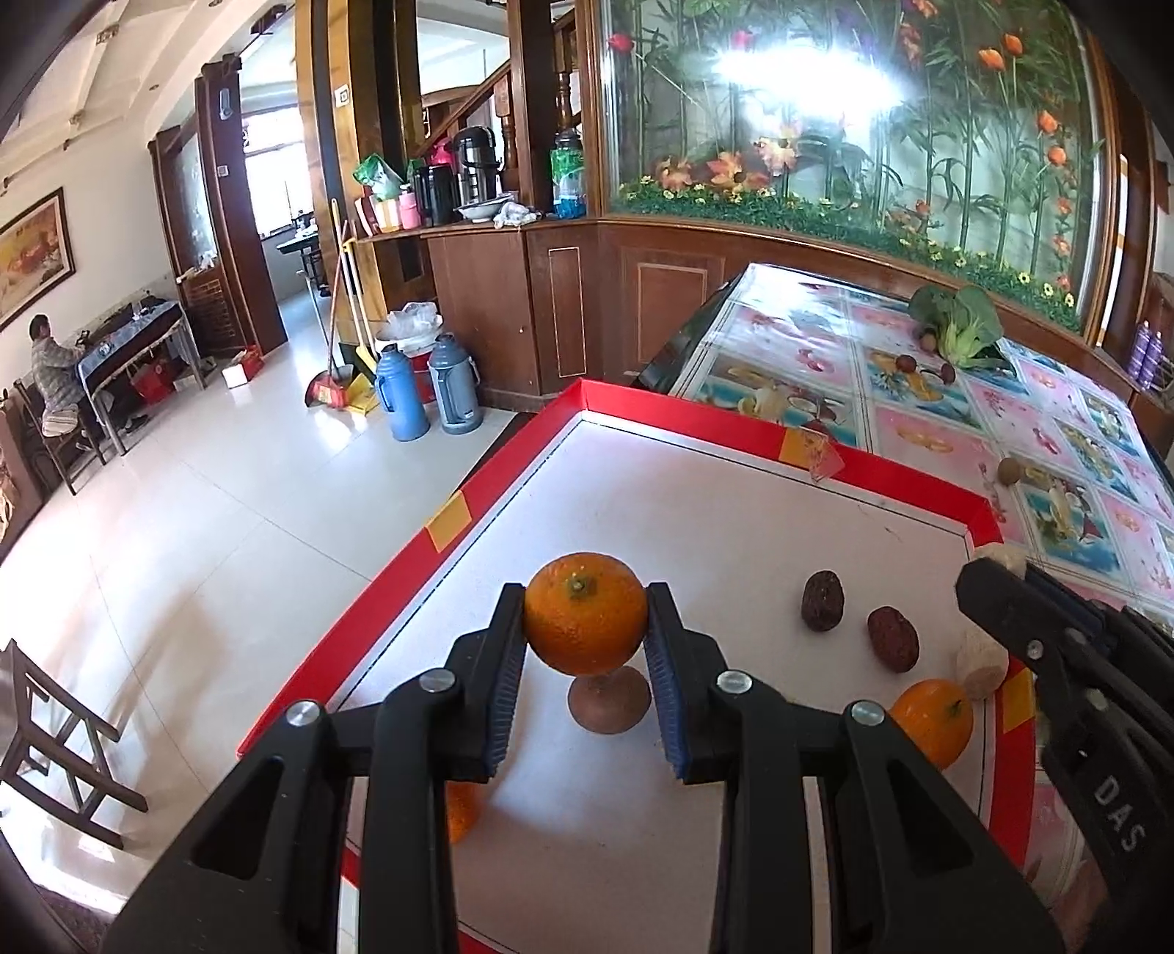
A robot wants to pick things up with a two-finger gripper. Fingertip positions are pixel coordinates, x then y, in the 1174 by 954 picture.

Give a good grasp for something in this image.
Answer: [[852, 656], [922, 637]]

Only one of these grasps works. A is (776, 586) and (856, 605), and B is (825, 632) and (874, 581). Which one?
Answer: A

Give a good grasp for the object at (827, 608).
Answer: [[801, 561], [840, 661]]

